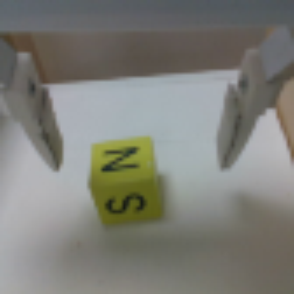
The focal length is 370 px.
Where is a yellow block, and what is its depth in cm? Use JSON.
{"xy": [131, 180], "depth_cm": 19.1}
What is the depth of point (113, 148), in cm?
21.1
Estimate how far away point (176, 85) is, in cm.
31.0
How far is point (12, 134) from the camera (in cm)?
29.3
